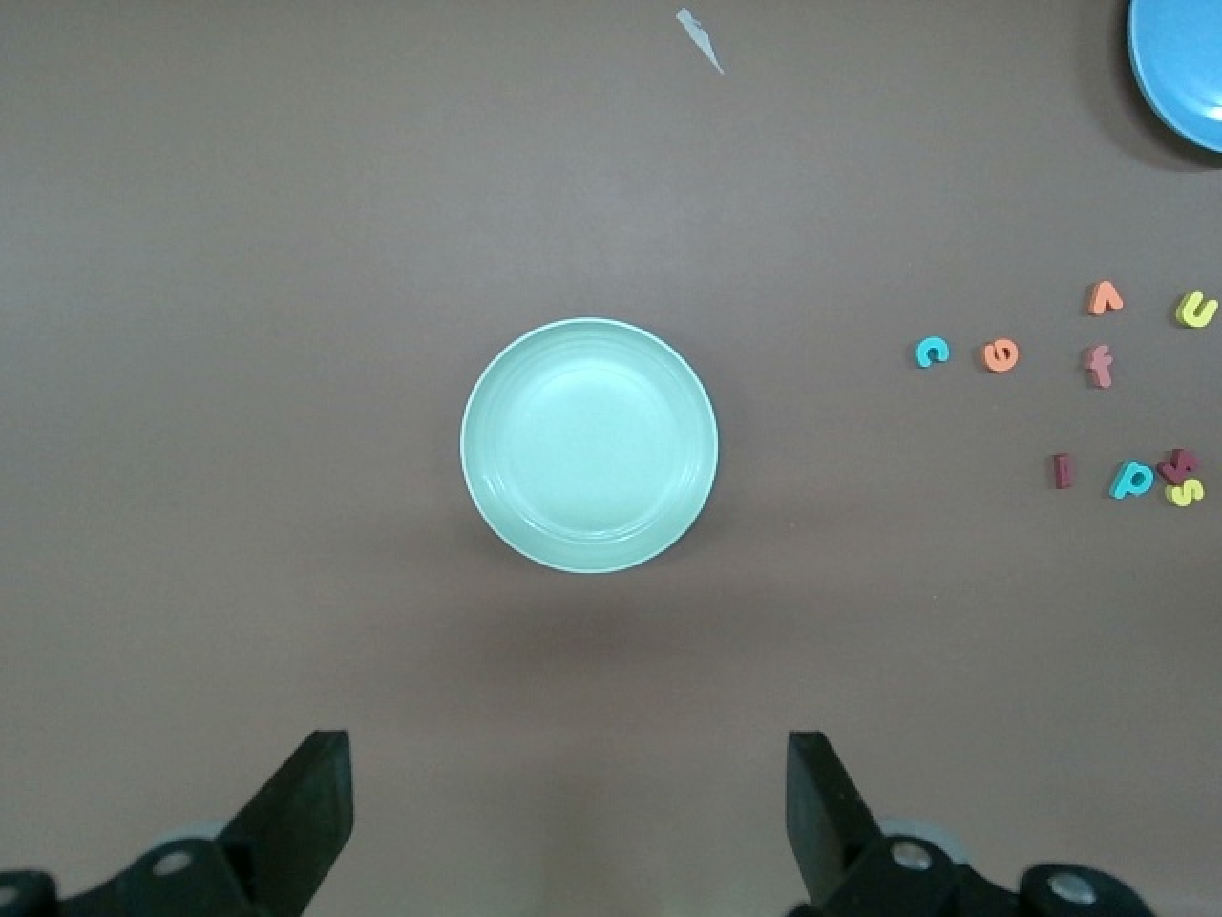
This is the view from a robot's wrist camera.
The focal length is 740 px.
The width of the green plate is 20 cm.
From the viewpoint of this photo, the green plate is 59 cm away.
